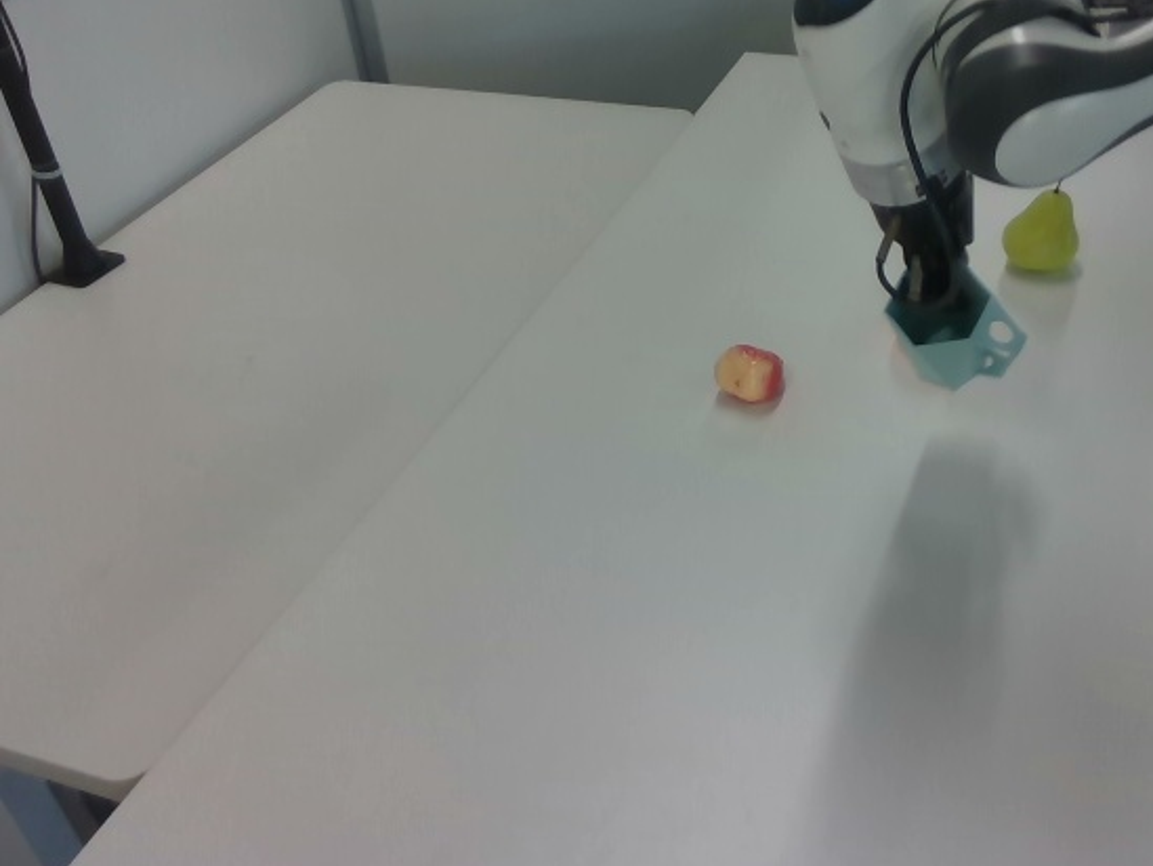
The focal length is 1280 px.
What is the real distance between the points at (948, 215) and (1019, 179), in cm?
16.2
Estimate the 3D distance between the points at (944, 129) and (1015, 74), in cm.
13.3
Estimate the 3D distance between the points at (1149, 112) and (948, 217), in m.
0.202
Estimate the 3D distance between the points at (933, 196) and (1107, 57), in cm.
20.3
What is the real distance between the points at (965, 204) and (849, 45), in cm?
20.2
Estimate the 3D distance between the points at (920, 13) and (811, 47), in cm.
7.1
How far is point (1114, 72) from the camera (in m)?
0.740
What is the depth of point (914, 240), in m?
0.962
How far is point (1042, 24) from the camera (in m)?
0.762
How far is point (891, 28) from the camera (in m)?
0.797
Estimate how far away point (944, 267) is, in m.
1.010
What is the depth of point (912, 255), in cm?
97.8
